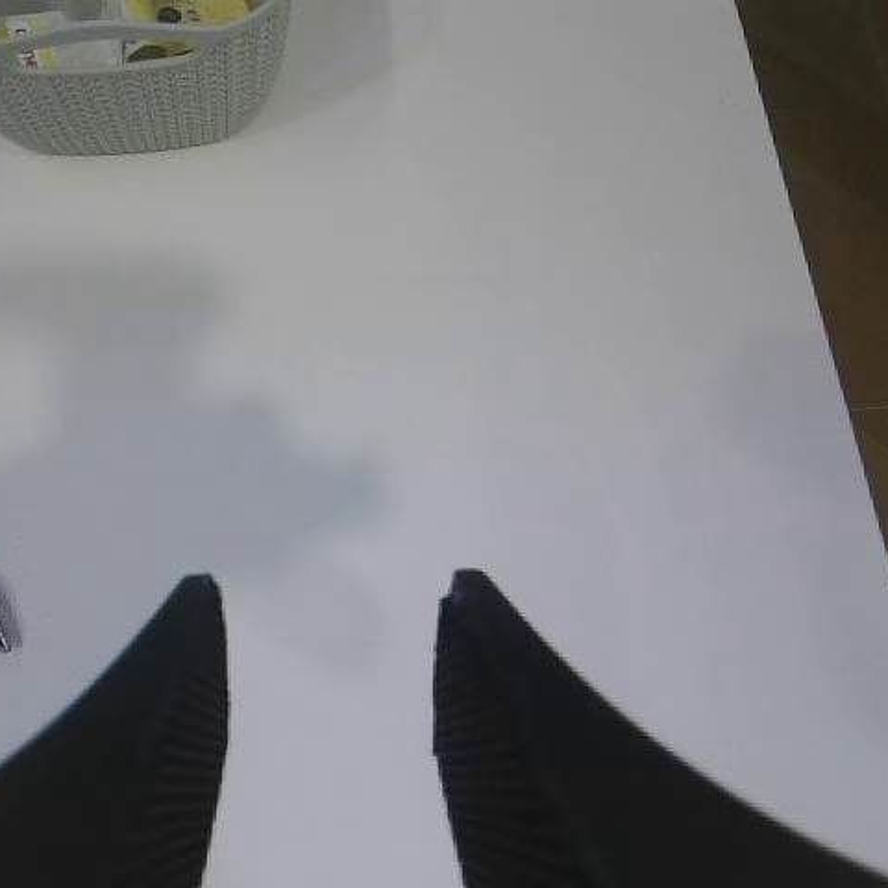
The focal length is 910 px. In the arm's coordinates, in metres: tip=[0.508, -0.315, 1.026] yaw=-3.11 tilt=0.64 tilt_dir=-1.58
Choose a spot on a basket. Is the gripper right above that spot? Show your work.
Basket: at (111, 84)
Going straight down, the gripper lands at: (299, 601)
Error right in the image: about -0.071 m
Error up in the image: about 0.193 m
Image right, in the arm's axes = (cos(yaw), sin(yaw)) = (cos(-3.11), sin(-3.11)) = (-1.000, -0.032)
Image up, in the arm's axes = (-sin(yaw), cos(yaw)) = (0.032, -1.000)
Move = error right * image right + error up * image up = -0.071 * (-1.000, -0.032) + 0.193 * (0.032, -1.000) = (0.077, -0.191) m
Target = tip + move = (0.508, -0.315) + (0.077, -0.191) = (0.585, -0.506) m
Distance to move = sqrt(0.077^2 + (-0.191)^2) = 0.206 m
Lined up (within 0.02 m)? 0.206 >= 0.02, so no
